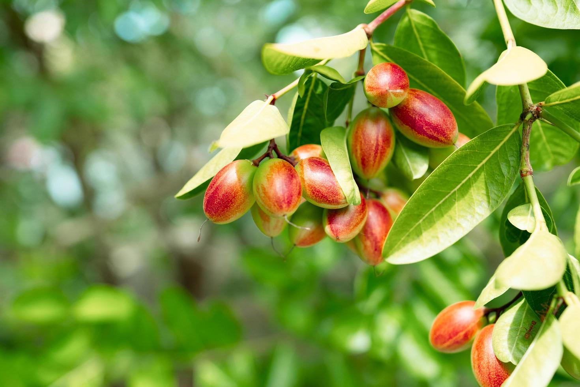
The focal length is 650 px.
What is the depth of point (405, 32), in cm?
23.8
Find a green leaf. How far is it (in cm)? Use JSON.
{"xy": [456, 196], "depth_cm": 18.6}
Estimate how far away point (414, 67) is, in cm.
21.1
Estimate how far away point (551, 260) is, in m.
0.15
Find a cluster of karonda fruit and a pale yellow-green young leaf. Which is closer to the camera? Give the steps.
Cluster of karonda fruit: at (317, 181), depth ≈ 18.9 cm
Pale yellow-green young leaf: at (511, 70), depth ≈ 16.0 cm
Depths: 16.0 < 18.9
Answer: pale yellow-green young leaf
